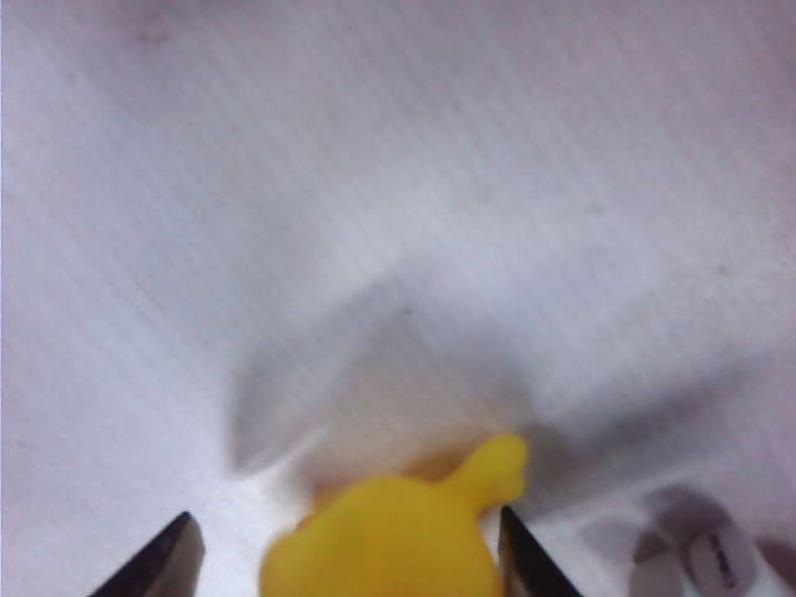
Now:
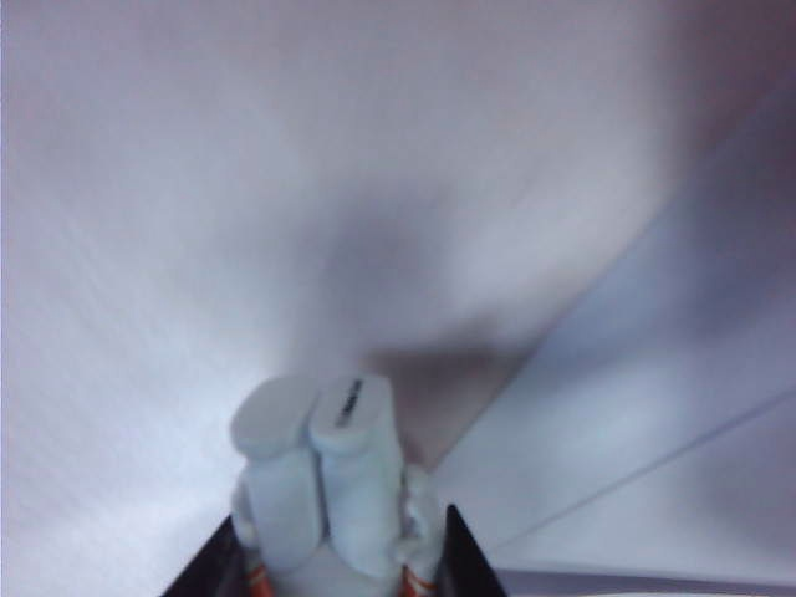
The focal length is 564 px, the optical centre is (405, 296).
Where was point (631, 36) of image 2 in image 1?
out of view
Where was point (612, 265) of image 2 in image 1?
out of view
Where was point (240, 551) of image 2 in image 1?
on the gripper
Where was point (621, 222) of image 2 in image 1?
out of view
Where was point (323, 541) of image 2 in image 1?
out of view
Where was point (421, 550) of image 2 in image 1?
out of view
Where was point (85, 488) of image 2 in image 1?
out of view
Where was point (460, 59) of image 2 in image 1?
out of view
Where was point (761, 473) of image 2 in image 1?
out of view
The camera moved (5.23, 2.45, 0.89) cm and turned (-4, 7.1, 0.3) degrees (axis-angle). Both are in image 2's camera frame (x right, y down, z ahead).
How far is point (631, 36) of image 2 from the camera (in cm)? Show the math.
In image 1: out of view, so can't triangulate
Estimated depth ≈ 7.3 cm
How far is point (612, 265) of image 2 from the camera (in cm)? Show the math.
In image 1: out of view, so can't triangulate
Estimated depth ≈ 8.9 cm
